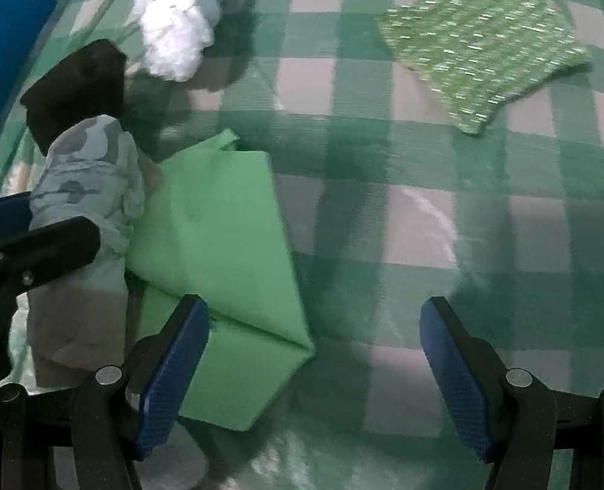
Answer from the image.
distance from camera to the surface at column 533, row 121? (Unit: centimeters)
15.2cm
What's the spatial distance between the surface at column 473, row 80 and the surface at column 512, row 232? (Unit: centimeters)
7.3cm
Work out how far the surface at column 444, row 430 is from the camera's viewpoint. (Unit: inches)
5.0in
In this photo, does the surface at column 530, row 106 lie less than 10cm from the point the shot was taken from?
no
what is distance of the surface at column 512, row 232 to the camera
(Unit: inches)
5.7in
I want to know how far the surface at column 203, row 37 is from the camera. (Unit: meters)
0.156m
